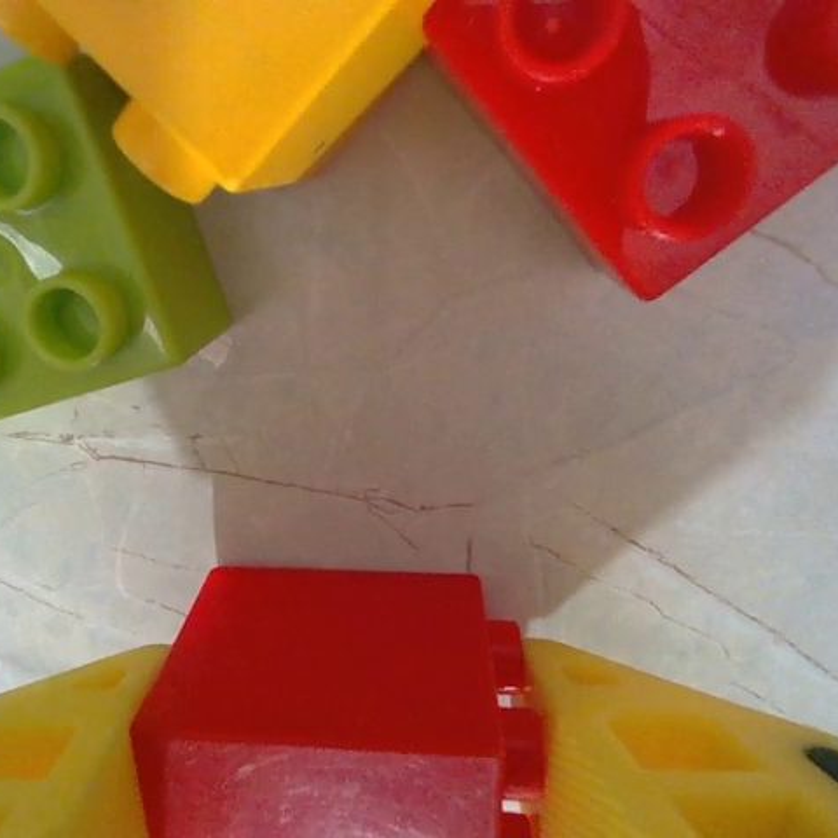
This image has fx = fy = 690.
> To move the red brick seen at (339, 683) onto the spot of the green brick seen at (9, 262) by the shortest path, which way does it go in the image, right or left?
Left
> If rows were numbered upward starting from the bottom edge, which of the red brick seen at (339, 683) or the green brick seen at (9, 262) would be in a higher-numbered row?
The green brick
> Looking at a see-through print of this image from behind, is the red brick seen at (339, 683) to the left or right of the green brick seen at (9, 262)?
Left
